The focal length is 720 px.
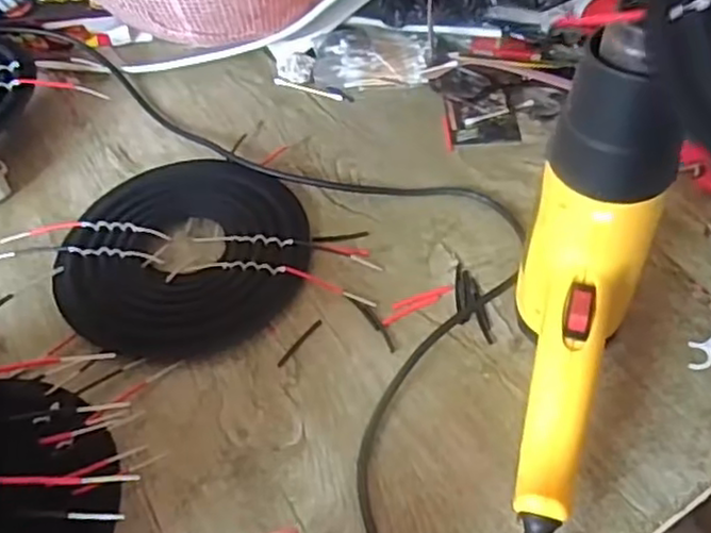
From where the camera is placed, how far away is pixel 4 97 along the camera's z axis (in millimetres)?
633

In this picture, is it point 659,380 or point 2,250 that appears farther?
point 2,250

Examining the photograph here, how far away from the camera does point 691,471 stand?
0.424m

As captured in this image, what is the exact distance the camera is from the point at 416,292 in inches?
20.46

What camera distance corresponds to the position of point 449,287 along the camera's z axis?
520 mm

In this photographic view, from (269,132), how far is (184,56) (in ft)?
0.501

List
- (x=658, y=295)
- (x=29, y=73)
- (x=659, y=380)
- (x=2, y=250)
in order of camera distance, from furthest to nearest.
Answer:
(x=29, y=73)
(x=2, y=250)
(x=658, y=295)
(x=659, y=380)

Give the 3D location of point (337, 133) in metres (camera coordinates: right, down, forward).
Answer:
(-0.014, -0.118, 0.635)

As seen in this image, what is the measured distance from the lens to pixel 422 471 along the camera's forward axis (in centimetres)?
43.7

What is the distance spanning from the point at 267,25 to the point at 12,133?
0.245 m

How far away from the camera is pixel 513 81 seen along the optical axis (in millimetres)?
654

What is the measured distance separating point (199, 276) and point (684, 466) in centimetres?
34.7

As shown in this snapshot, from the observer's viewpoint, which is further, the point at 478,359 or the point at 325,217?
the point at 325,217

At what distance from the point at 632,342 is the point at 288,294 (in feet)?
0.790

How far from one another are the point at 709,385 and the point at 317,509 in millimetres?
261

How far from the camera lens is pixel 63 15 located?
0.709 m

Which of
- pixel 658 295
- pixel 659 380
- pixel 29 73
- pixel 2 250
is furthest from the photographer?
pixel 29 73

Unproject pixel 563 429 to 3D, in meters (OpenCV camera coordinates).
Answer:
(0.108, 0.084, 0.370)

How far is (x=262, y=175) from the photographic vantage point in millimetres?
599

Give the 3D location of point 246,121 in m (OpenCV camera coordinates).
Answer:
(-0.096, -0.130, 0.646)

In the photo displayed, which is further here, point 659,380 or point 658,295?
point 658,295

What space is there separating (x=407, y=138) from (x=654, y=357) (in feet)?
0.912

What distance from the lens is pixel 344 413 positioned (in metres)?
0.465
